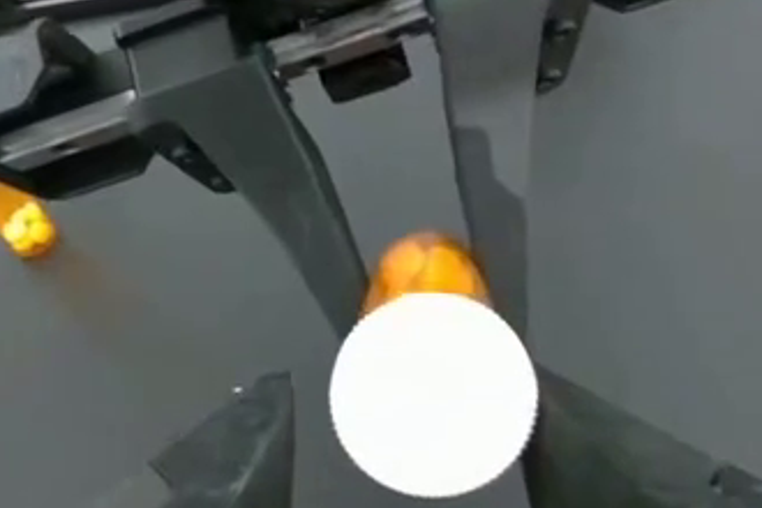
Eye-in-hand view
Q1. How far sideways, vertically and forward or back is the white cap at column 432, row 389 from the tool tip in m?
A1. 0.002 m right, 0.011 m up, 0.018 m back.

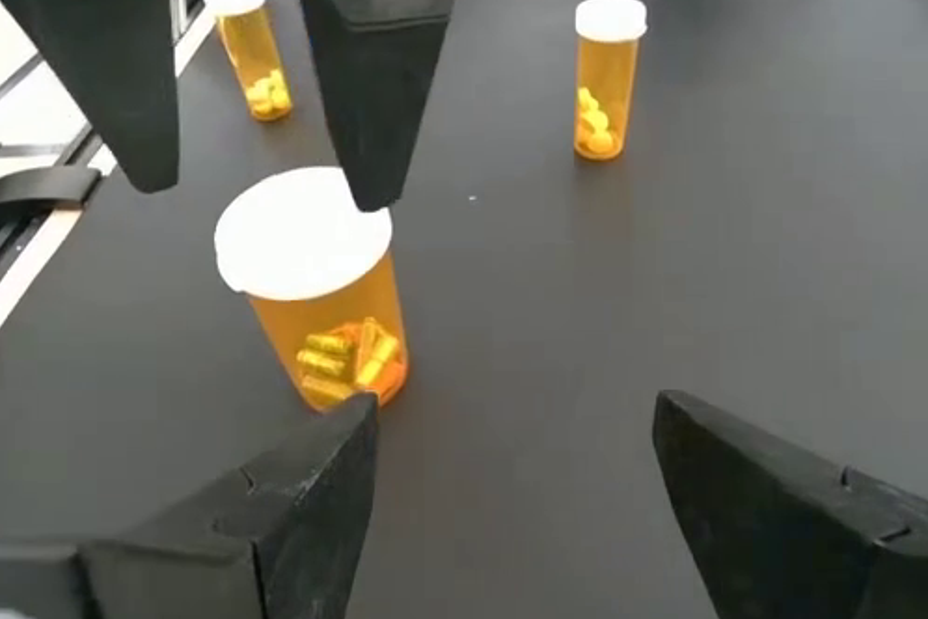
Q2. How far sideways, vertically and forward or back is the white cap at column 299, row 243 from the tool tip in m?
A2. 0.051 m left, 0.018 m up, 0.054 m forward.

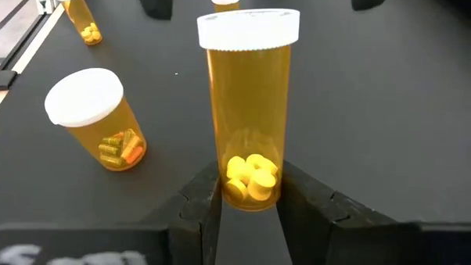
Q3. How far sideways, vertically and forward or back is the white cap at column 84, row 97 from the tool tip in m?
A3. 0.094 m left, 0.018 m up, 0.054 m forward.

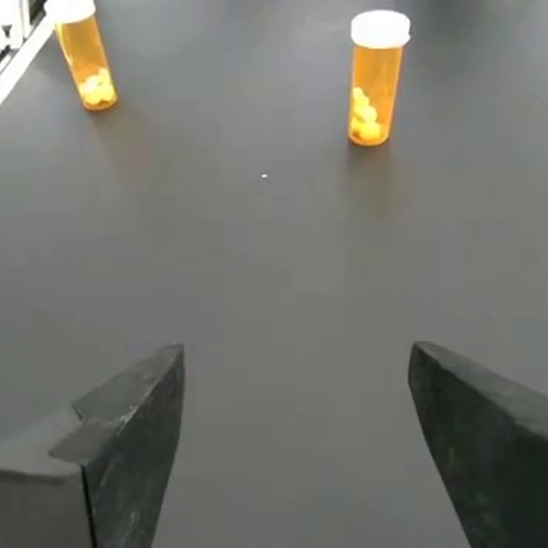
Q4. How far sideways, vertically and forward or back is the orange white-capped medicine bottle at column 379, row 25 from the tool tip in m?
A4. 0.051 m right, 0.085 m up, 0.162 m forward.

